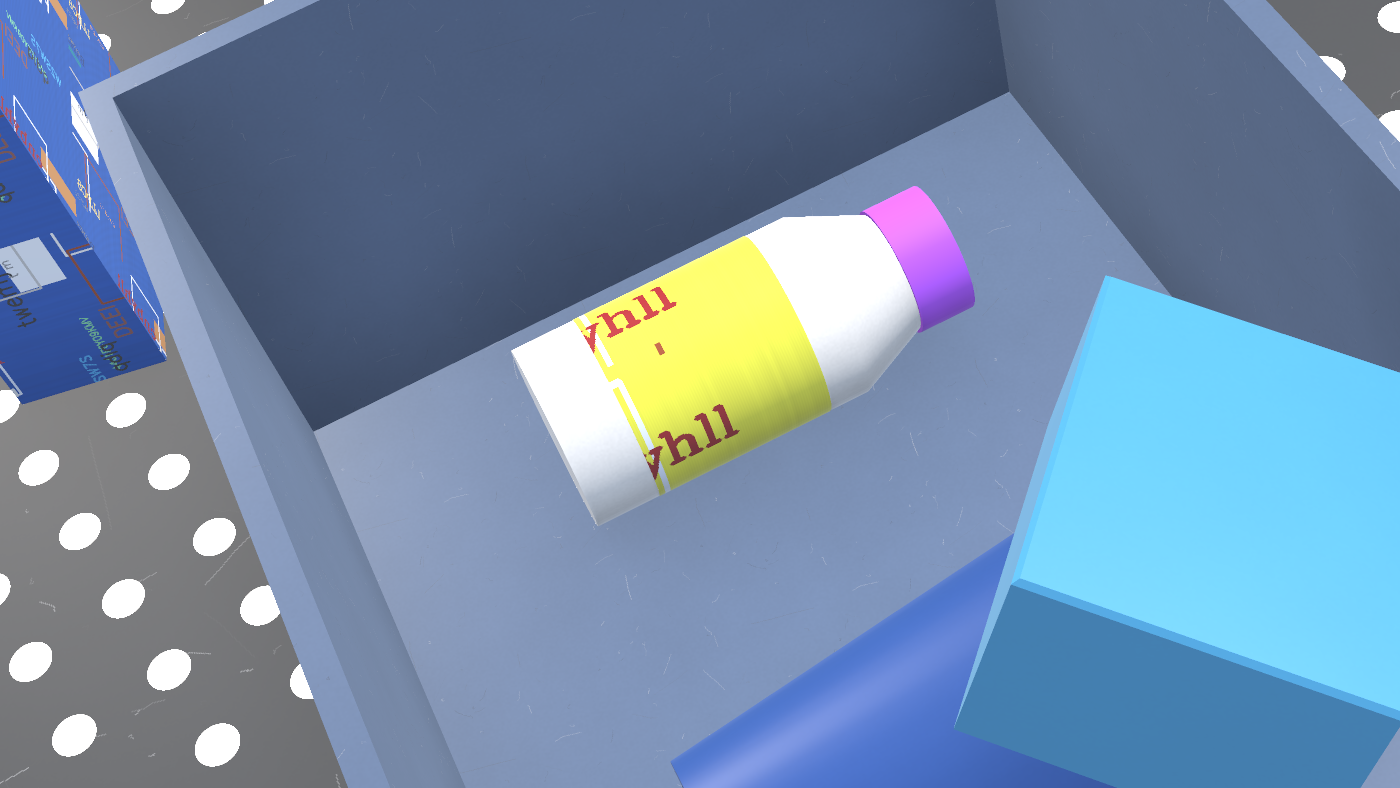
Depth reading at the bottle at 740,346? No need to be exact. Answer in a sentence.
The bottle at 740,346 is at a depth of 49 cm.
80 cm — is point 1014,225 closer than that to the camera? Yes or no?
yes
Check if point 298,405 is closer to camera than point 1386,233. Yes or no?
no
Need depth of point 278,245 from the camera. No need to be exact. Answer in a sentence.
The camera sees point 278,245 at a depth of 51 cm.
